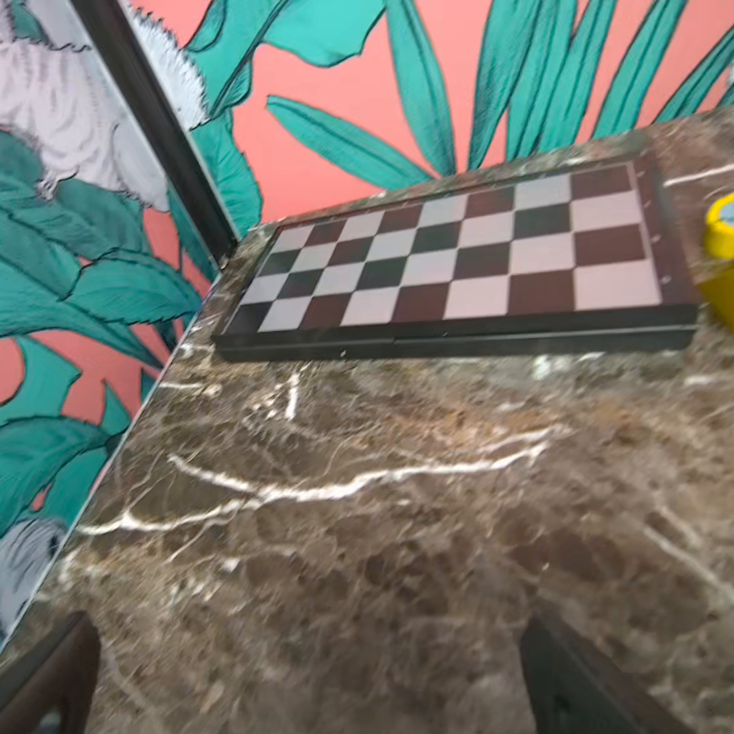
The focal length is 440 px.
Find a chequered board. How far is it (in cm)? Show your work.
Pixel: (538, 244)
Opposite edges: (238, 304), (660, 229)
Size in pixels = √((660 − 238)² + (304 − 229)²) = 429 px
True size ≈ 26.3 cm
Depth = focal length × true size ÷ size in pixels = 440 × 26.3 ÷ 429 = 27.0 cm
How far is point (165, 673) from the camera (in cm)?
20.3
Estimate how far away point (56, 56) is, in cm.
37.4
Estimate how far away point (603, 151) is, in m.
0.345
